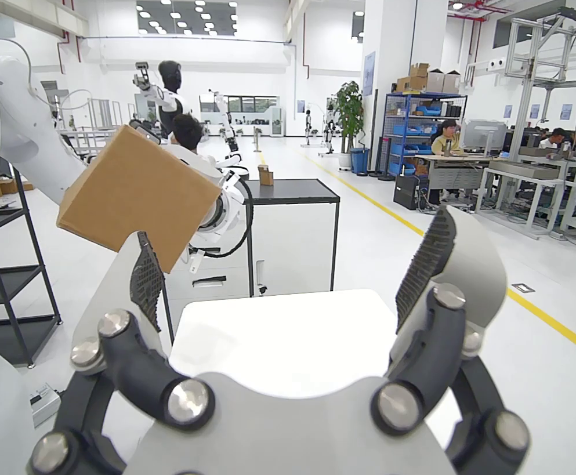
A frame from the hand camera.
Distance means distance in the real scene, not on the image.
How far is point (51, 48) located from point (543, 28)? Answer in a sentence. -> Point (543, 28) lies at a distance from point (51, 48) of about 8.54 m.
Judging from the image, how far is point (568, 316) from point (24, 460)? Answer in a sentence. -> Going straight from point (568, 316) to point (24, 460) covers 2.61 m.
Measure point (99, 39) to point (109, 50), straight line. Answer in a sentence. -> Going straight from point (99, 39) to point (109, 50) covers 0.29 m.
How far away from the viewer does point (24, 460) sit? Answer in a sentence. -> Measured from the camera, point (24, 460) is 0.39 m away.
